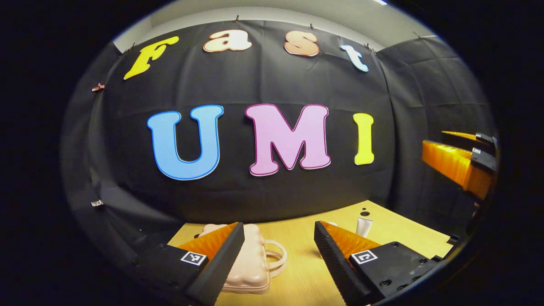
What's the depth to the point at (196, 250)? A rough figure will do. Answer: 0.08 metres.
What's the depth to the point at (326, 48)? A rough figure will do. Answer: 0.67 metres.
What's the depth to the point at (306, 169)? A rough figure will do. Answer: 0.66 metres.
